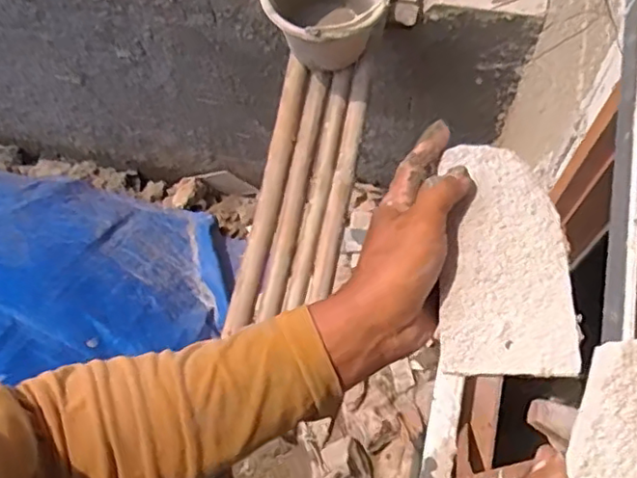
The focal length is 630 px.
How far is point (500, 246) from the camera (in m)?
0.371
